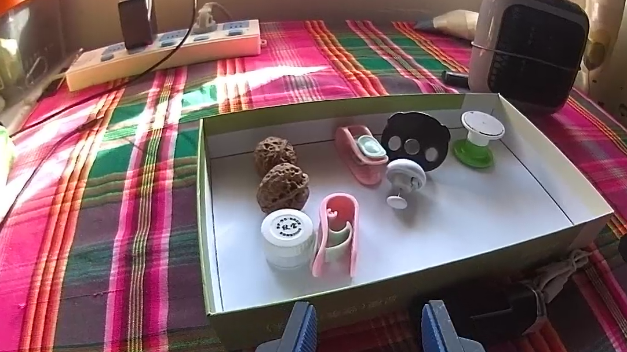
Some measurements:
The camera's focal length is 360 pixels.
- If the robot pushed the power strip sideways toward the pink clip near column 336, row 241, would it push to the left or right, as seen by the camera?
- right
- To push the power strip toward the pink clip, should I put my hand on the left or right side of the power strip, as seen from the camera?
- left
